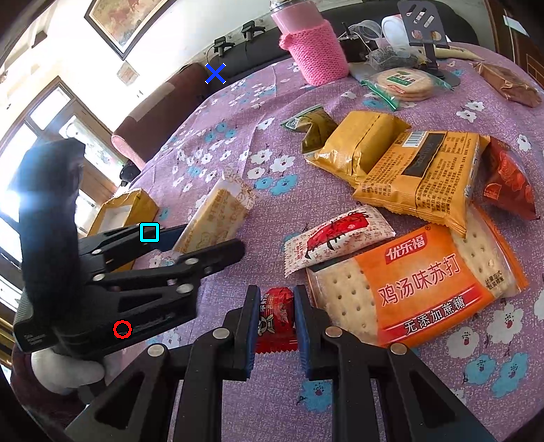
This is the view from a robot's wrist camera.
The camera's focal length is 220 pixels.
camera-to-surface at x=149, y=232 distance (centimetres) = 16.1
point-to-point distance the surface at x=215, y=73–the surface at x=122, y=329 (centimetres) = 171.1
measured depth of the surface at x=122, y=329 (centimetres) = 7.0
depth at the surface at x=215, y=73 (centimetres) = 129.2
